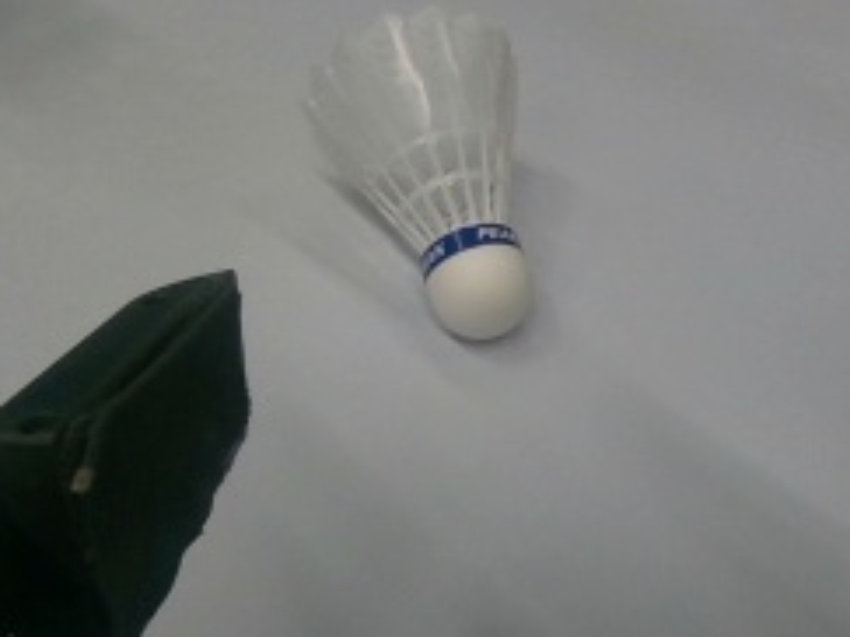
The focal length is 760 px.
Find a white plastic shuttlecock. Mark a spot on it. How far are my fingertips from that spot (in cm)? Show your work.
Where the fingertips would meet: at (541, 316), depth ≈ 11.2 cm
White plastic shuttlecock: at (414, 99), depth ≈ 19.4 cm
Ahead = object depth - fingertip depth = 19.4 - 11.2 = 8.2 cm
Right of the fingertips ≈ -2.6 cm
Down from the fingertips ≈ -5.0 cm
Straight-line distance = √(ahead² + right² + down²) = √(8.2² + (-2.6)² + (-5.0)²) = 9.9 cm
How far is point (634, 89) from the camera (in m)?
0.292
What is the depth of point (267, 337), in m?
0.192
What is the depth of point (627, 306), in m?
0.208
